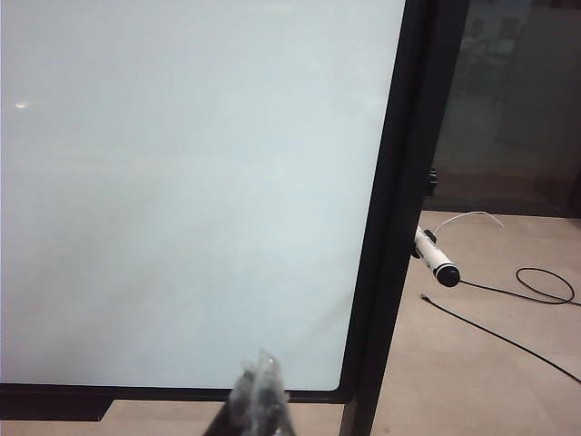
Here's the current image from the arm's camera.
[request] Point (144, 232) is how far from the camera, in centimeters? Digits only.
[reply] 32.1
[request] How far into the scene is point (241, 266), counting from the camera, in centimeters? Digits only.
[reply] 33.8
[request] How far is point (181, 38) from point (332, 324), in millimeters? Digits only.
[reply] 257
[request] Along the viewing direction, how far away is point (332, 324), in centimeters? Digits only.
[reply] 36.9
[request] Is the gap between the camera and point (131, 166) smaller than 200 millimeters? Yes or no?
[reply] No.
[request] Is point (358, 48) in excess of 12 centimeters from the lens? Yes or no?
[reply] Yes.
